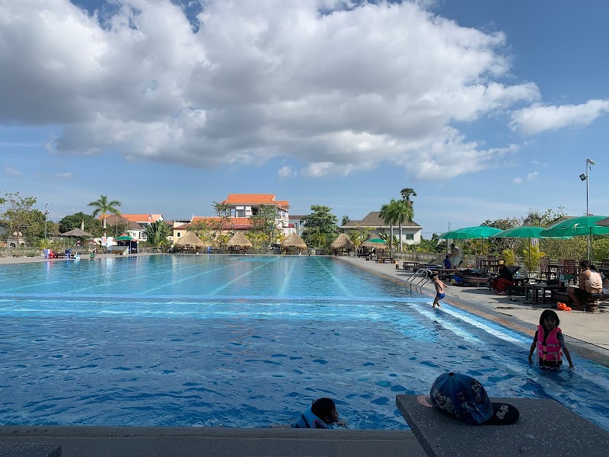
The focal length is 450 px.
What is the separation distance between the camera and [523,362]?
6836 millimetres

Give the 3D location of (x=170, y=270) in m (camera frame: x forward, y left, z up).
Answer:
(27.89, 8.35, -2.58)

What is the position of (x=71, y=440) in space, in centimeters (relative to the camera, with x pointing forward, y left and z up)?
(337, 174, -159)

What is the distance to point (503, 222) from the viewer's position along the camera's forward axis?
43188mm

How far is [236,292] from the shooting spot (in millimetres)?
16172

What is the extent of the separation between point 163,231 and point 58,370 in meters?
66.4

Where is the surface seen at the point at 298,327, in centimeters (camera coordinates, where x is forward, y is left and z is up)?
(976, 12, -214)

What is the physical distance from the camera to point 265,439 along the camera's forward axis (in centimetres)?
340

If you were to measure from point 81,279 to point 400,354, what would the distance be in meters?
17.9

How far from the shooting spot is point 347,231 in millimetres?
72500

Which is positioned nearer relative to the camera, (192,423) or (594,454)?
(594,454)

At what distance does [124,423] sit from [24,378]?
2280 millimetres

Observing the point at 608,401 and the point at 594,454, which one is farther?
the point at 608,401

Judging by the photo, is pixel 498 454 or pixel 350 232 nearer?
pixel 498 454

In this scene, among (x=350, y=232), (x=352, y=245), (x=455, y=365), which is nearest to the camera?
(x=455, y=365)

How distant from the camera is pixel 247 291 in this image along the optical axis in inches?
646

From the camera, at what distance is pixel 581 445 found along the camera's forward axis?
2.16 meters

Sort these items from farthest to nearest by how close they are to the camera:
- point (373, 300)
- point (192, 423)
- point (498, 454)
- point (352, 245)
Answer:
point (352, 245)
point (373, 300)
point (192, 423)
point (498, 454)

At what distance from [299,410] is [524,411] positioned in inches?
122

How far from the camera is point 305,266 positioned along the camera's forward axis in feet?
105

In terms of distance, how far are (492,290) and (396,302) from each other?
13.6 ft

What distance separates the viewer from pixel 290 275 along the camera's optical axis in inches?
957

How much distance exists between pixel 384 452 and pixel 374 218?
71.1 meters
